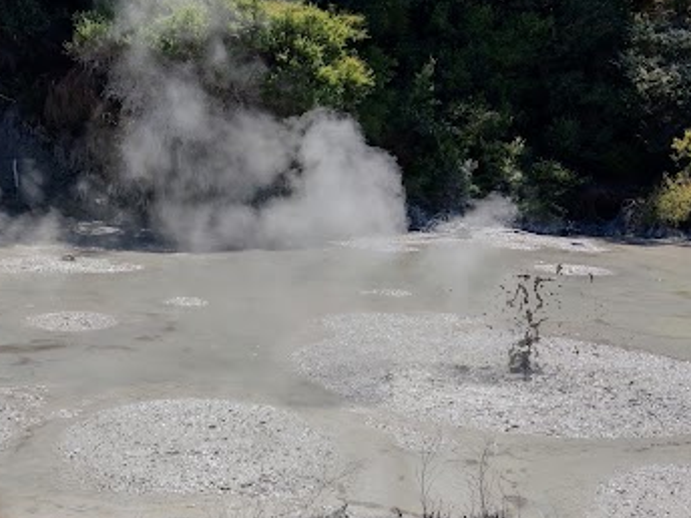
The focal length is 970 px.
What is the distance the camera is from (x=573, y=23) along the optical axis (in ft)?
78.6

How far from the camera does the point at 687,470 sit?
763 centimetres

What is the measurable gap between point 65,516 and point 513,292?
29.3 ft

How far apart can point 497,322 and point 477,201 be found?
9.88 m

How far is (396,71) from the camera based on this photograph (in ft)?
75.6

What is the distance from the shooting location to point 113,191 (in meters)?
18.8

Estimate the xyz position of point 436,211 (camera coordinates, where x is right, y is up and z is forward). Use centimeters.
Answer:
(192, 99, 2129)

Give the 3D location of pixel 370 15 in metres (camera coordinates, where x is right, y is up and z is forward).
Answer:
(0.53, 5.57, 22.89)

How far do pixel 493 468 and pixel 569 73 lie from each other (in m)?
18.0

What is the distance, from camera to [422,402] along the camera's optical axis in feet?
29.0

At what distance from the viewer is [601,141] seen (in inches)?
931

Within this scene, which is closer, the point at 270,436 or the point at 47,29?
the point at 270,436

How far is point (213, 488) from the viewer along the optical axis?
265 inches

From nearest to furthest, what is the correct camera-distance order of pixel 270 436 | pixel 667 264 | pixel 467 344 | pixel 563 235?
pixel 270 436
pixel 467 344
pixel 667 264
pixel 563 235

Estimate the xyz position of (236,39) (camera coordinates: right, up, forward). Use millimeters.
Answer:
(-2053, 4088, 18266)

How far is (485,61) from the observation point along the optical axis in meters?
23.8

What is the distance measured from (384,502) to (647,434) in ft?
9.12

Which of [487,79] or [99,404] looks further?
[487,79]

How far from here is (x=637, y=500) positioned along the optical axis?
23.1ft

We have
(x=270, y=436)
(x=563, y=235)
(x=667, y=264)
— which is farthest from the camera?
(x=563, y=235)

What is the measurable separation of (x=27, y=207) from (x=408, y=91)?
8901mm

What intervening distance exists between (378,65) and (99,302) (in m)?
11.3

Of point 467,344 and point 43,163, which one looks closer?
point 467,344
